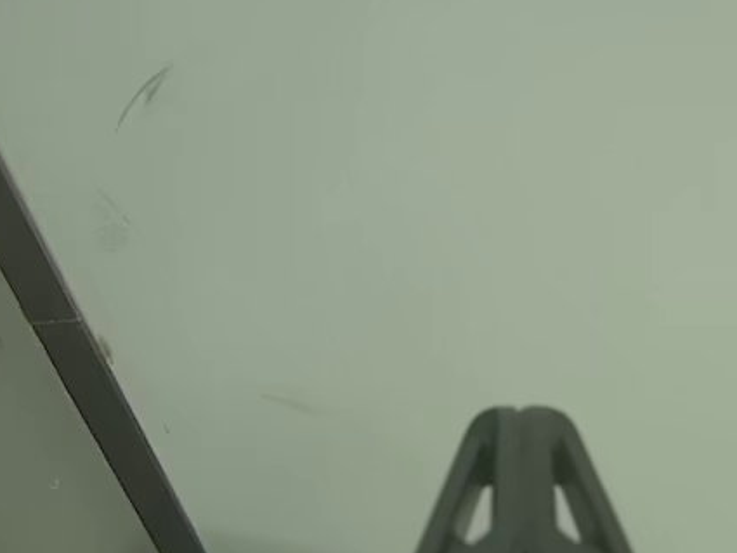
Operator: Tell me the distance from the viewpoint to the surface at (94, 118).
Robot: 68.5 cm
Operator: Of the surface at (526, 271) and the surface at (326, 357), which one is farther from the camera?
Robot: the surface at (326, 357)
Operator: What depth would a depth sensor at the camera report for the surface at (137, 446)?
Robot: 85.4 cm
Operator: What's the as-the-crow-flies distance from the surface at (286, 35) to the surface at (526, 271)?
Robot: 23.3 cm
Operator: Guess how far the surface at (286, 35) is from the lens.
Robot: 60.8 cm
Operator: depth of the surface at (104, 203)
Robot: 72.3 cm
